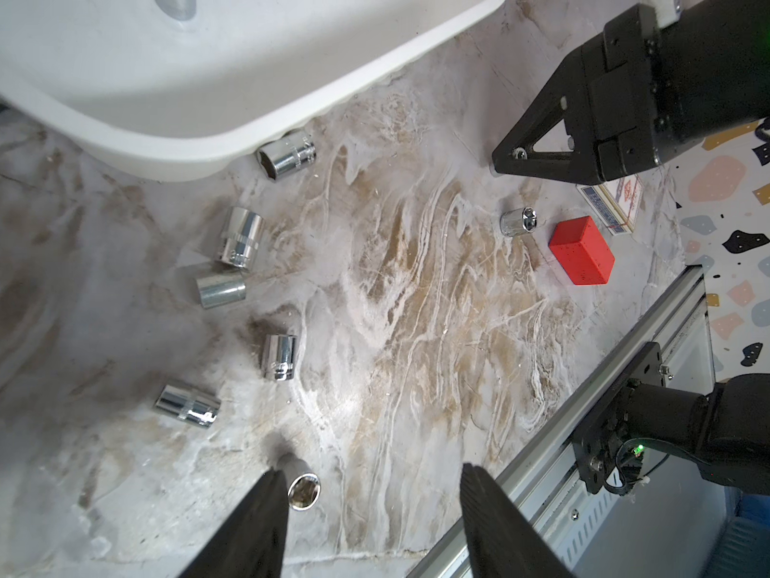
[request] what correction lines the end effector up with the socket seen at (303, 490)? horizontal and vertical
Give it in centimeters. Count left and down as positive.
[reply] (3.4, 5.6)
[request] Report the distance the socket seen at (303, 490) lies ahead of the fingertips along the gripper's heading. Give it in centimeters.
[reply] 3.7
